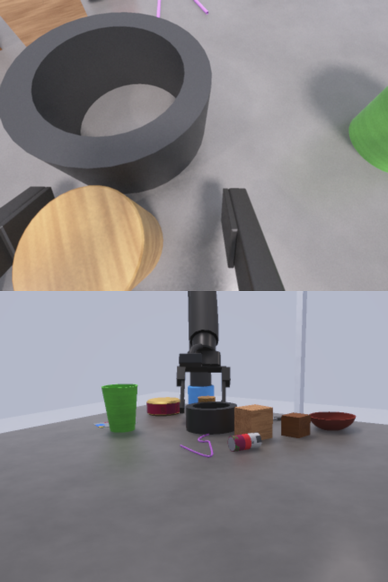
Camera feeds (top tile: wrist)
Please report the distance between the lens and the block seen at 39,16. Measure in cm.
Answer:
13.5 centimeters
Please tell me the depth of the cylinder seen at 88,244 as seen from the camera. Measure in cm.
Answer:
5.9 centimeters
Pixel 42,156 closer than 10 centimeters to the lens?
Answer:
yes
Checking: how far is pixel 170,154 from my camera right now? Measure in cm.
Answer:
9.2 centimeters
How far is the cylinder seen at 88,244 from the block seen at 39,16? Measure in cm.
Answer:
16.1 centimeters
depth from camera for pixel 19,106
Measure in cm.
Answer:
8.8 centimeters
